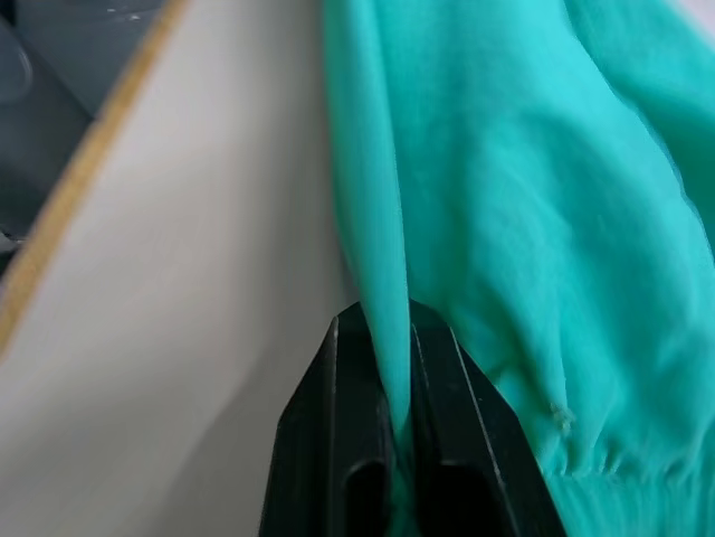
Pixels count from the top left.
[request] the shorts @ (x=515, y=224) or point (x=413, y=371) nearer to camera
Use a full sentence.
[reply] Of the shorts @ (x=515, y=224) and point (x=413, y=371), nearest the camera position is point (x=413, y=371).
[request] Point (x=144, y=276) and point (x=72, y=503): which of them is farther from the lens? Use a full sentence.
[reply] Looking at point (x=144, y=276) and point (x=72, y=503), the one further back is point (x=144, y=276).
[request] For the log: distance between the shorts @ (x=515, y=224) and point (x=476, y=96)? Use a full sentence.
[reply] The shorts @ (x=515, y=224) and point (x=476, y=96) are 1.2 inches apart.
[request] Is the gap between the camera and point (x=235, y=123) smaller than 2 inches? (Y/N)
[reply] N
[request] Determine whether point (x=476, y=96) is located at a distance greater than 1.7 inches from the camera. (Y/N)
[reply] Y
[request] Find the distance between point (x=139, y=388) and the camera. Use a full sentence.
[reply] Measured from the camera, point (x=139, y=388) is 3.5 inches away.
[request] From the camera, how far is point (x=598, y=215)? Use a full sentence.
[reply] From where the picture was taken, point (x=598, y=215) is about 3.8 inches away.
